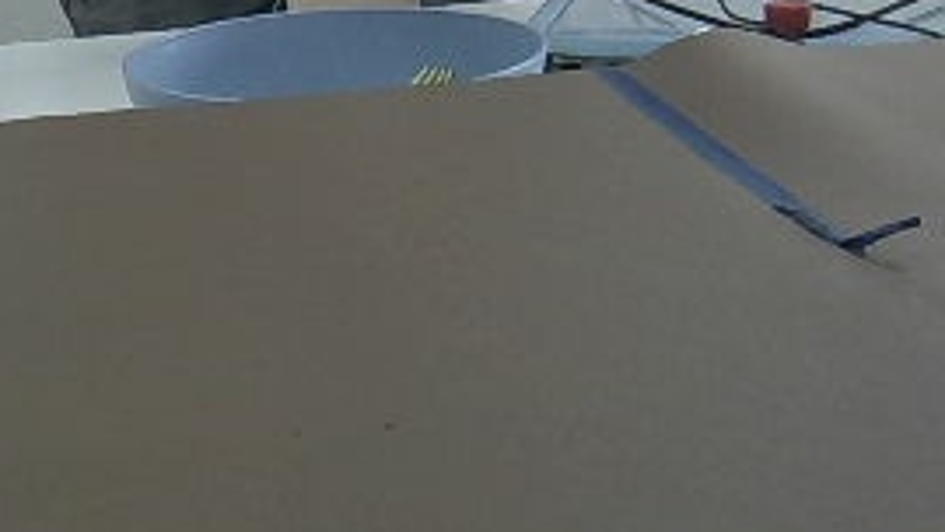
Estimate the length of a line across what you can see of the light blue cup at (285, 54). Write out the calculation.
Physical size ~ 19.9 cm
Edge pixels: (123, 68), (541, 33)
Size in pixels = sqrt((541 - 123)**2 + (68 - 33)**2) = 419 px
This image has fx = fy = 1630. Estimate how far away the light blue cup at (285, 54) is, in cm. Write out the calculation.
Depth = focal length * physical size / size in pixels = 1630 * 19.9 / 419 = 77.4 cm
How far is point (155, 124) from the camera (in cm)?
63.4
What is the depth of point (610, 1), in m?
1.147
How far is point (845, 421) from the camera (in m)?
0.360
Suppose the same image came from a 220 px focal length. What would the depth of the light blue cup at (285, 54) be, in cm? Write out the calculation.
Depth = focal length * physical size / size in pixels = 220 * 19.9 / 419 = 10.4 cm
